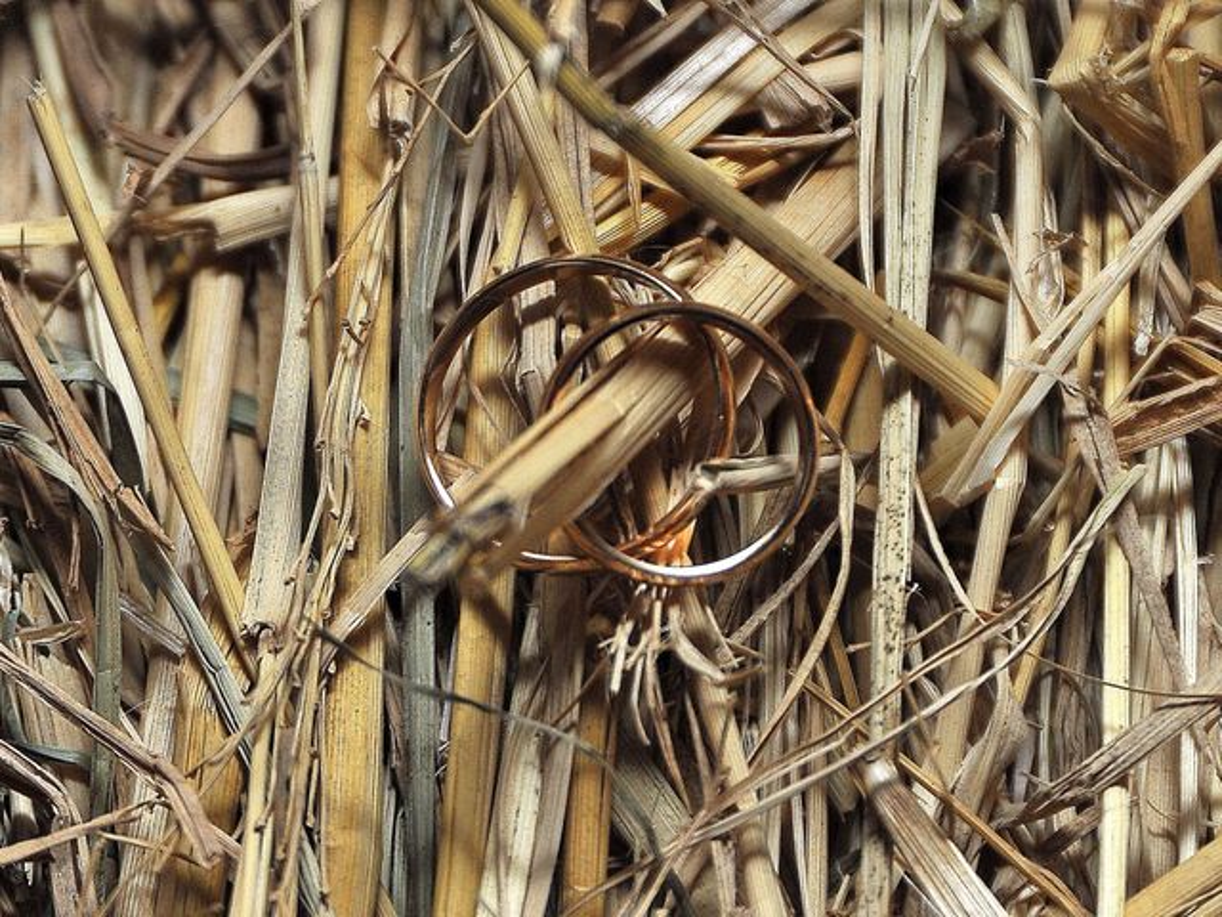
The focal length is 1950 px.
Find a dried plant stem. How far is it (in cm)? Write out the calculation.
Pixel: (140, 365)
Edge pixels: (37, 86), (239, 629)
Apparent size = sqrt((239 - 37)^2 + (629 - 86)^2) = 579 px
Physical size ≈ 3.8 cm
Distance = focal length * physical size / apparent size = 1950 * 3.8 / 579 = 12.8 cm
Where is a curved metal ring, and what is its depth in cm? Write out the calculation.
Pixel: (482, 314)
Edge pixels: (432, 493), (657, 272)
Apparent size = sqrt((657 - 432)^2 + (493 - 272)^2) = 315 px
Physical size ≈ 2.0 cm
Distance = focal length * physical size / apparent size = 1950 * 2.0 / 315 = 12.4 cm
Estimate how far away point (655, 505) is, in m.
0.12
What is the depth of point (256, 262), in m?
0.14
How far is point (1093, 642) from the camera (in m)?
0.13
